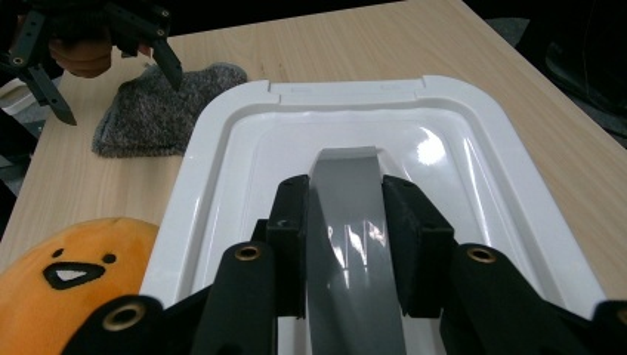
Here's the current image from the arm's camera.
Input: Determine whether the surface at 27,132 is positioned at a distance of less than 2 metres from the camera.
Output: yes
Input: In this picture, how far from the camera is the grey handle strip at 348,222?
Output: roughly 0.090 metres
Input: Camera-to-surface at 397,64 range?
Output: roughly 0.421 metres
Input: Tell which is farther away: the surface at 262,142 or the surface at 402,21.
Output: the surface at 402,21
Input: what depth is the surface at 269,265 at
Output: roughly 0.066 metres
Input: Please tell me whether the surface at 56,124 or the surface at 571,207 is farther from the camera.
Output: the surface at 56,124
Input: Distance between the surface at 27,132 and the grey handle strip at 348,222 please
Output: roughly 1.547 metres
